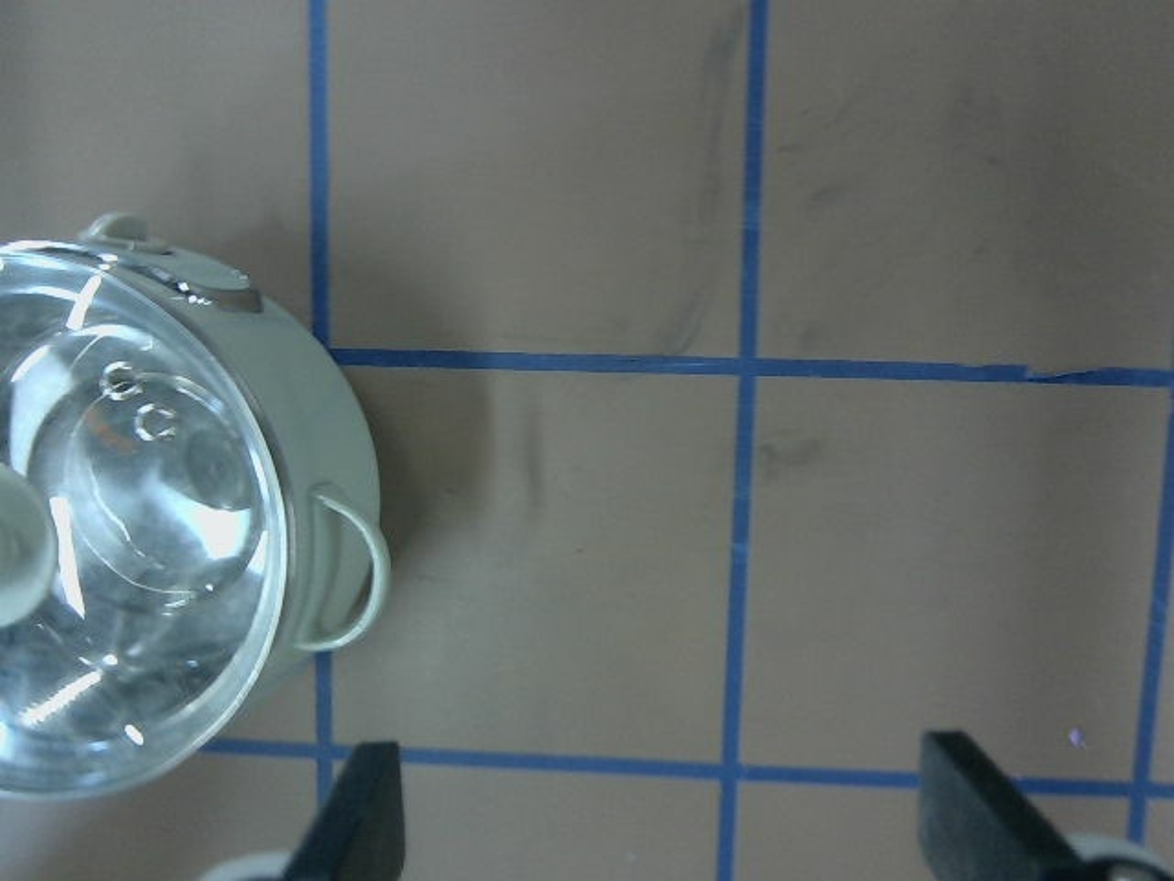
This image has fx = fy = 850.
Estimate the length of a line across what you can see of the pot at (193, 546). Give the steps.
Real size ≈ 22.8 cm
Edges: (194, 254), (194, 749)
Size in pixels = 749 - 254 = 495 px
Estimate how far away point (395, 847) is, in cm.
14.0
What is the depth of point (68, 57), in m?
0.48
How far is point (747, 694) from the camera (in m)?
0.50
